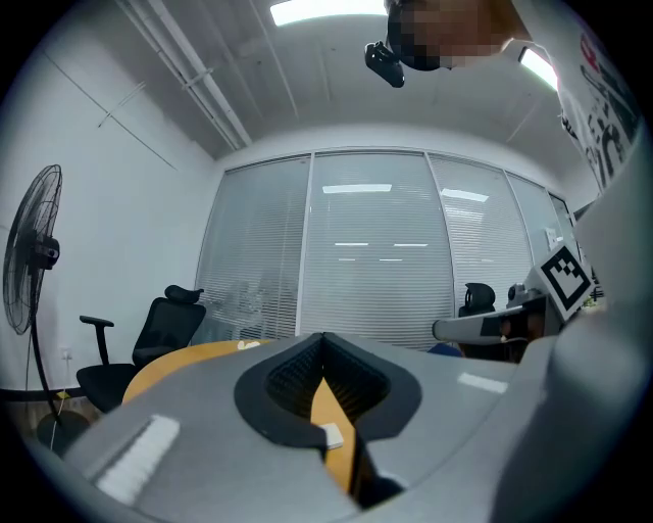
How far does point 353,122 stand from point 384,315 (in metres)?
2.01

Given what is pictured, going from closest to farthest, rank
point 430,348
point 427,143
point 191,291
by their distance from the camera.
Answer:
point 430,348 < point 191,291 < point 427,143

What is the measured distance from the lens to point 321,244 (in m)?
1.14

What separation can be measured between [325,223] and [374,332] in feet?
2.85

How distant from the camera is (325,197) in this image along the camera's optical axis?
122.2 cm

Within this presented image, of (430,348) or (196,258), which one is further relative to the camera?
(196,258)

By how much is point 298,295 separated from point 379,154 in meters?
1.46

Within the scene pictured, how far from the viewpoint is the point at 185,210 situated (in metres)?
1.19

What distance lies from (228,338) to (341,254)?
3.799 feet

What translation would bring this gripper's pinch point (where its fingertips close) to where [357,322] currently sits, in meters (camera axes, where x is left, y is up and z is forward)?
(-0.219, -0.369, 0.868)

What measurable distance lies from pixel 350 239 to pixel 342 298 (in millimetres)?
431

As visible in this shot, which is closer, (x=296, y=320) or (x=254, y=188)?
(x=296, y=320)

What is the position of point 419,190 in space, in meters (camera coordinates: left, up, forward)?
(-0.815, 0.587, 1.117)

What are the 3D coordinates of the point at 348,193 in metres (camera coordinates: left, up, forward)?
(-0.203, 0.545, 1.202)

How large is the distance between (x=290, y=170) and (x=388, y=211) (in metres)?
1.00

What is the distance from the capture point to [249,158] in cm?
149.0

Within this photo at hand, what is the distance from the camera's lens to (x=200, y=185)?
1.36 meters

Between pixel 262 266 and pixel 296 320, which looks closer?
pixel 296 320

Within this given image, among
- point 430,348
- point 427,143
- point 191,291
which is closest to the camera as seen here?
point 430,348

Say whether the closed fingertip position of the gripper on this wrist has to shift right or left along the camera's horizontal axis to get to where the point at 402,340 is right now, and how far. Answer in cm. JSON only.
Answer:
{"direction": "right", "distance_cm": 52.2}

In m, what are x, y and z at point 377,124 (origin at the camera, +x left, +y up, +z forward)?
(-0.602, 1.535, 1.354)

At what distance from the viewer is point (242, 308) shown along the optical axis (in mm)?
1119

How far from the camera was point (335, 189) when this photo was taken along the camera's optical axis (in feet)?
4.03

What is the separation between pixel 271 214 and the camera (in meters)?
1.27

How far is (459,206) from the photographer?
1034 millimetres

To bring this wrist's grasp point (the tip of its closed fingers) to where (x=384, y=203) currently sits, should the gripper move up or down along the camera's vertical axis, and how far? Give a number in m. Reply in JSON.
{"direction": "up", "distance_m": 0.497}

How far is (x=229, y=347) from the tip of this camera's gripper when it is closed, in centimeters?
87.2
